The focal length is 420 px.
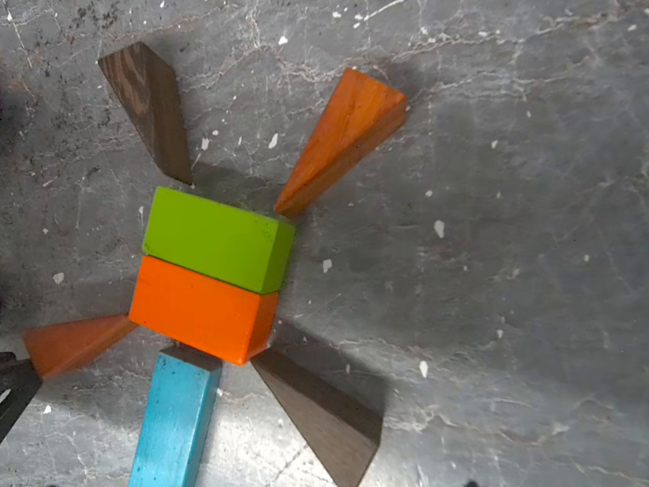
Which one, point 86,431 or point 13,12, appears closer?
point 86,431

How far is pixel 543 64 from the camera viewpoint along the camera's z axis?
0.183 meters

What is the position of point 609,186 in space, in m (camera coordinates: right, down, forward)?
(0.107, -0.020, 0.176)

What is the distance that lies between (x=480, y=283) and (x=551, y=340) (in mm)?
33

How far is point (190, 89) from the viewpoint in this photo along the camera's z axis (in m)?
0.212

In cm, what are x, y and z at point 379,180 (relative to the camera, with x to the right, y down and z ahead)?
(2.3, -2.6, 19.2)

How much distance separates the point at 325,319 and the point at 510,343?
0.076 metres

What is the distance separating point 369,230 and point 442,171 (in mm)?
38

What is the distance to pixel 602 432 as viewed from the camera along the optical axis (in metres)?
0.171

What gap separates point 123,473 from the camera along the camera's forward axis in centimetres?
20.8

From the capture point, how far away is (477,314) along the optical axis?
0.182 m

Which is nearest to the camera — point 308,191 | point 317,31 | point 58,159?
point 308,191

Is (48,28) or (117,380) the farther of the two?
(48,28)

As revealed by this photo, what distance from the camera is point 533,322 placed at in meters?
0.178

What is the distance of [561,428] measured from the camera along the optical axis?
174 millimetres

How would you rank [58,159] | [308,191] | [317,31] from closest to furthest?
[308,191]
[317,31]
[58,159]

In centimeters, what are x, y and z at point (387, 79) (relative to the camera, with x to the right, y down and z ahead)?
(2.6, -6.7, 19.4)

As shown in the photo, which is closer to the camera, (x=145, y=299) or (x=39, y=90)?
(x=145, y=299)

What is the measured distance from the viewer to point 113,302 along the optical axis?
0.702ft

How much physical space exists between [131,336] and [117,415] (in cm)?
4.1

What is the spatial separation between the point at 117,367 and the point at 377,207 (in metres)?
0.157

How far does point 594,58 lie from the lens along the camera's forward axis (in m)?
0.180

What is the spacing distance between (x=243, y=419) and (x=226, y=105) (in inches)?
5.72
